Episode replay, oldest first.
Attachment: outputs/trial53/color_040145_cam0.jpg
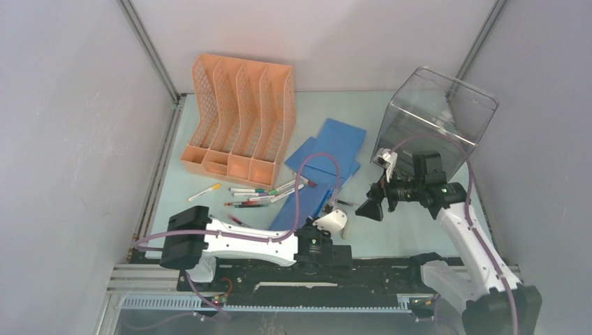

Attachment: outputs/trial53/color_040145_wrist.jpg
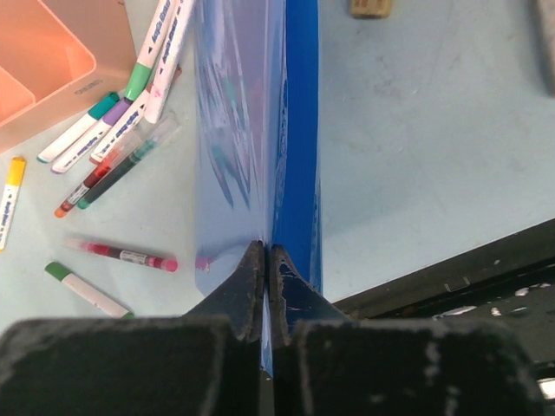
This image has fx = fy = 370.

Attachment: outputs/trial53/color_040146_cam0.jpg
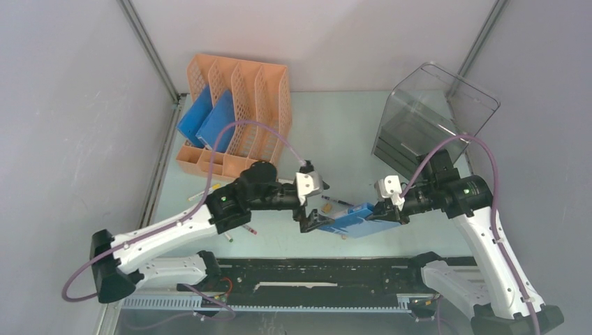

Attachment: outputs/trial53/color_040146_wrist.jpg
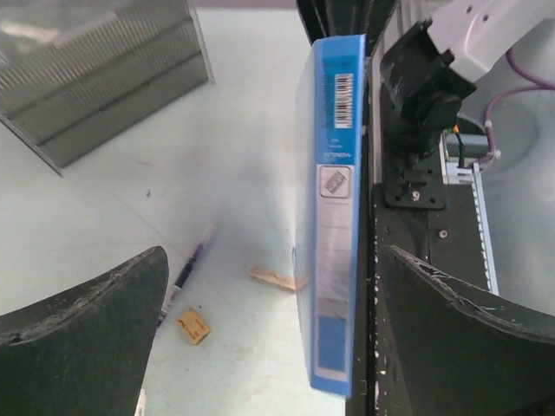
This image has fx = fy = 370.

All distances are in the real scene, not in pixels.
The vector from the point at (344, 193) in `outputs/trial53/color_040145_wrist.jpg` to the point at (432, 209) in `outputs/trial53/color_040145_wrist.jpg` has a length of 2.1 inches.
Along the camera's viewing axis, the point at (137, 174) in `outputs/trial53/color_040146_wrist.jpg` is 19.1 inches out.
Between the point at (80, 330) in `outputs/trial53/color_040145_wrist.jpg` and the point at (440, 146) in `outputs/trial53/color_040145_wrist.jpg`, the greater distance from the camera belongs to the point at (440, 146) in `outputs/trial53/color_040145_wrist.jpg`.
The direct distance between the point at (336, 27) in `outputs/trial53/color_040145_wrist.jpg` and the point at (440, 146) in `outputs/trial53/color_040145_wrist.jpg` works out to 3.8 inches.
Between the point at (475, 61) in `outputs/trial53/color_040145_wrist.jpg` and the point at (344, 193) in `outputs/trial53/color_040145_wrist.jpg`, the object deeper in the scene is the point at (344, 193) in `outputs/trial53/color_040145_wrist.jpg`.
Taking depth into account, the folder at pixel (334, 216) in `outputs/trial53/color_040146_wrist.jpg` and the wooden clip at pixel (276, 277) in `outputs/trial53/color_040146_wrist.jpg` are 9.7 inches apart.
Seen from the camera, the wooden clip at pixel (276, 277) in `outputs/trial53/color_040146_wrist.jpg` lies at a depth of 15.6 inches.
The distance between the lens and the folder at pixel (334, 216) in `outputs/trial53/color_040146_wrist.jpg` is 6.4 inches.
